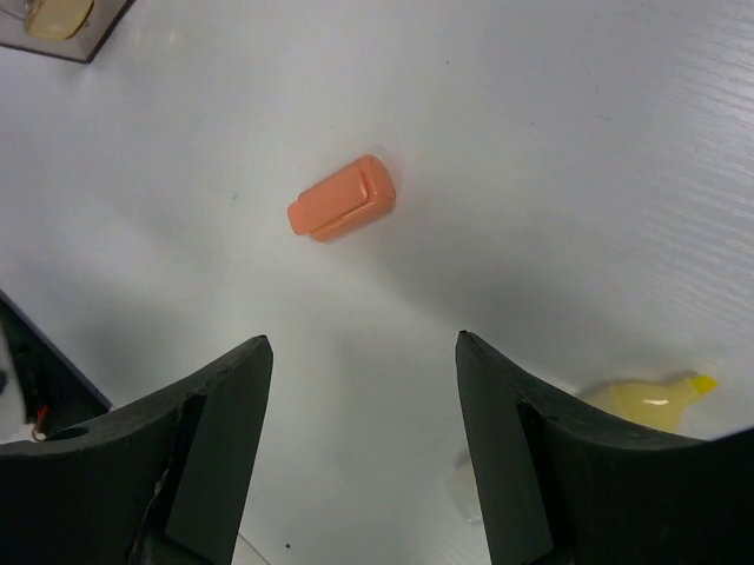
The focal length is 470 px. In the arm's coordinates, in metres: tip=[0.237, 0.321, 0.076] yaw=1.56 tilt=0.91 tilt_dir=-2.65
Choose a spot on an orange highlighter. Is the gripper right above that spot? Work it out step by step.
Orange highlighter: at (357, 194)
Spot straight below the gripper: (429, 321)
Gap right in the image ≈ -0.025 m
Gap up in the image ≈ 0.052 m
Image right, in the arm's axes = (cos(yaw), sin(yaw)) = (cos(1.56), sin(1.56)) = (0.011, 1.000)
Image up, in the arm's axes = (-sin(yaw), cos(yaw)) = (-1.000, 0.011)
Move = gap right × image right + gap up × image up = -0.025 × (0.011, 1.000) + 0.052 × (-1.000, 0.011) = (-0.052, -0.024) m
Goal = tip + move = (0.237, 0.321) + (-0.052, -0.024) = (0.185, 0.297) m
Distance to move = √((-0.052)² + (-0.024)²) = 0.057 m
Lined up (within 0.02 m)? 0.057 ≥ 0.02, so no
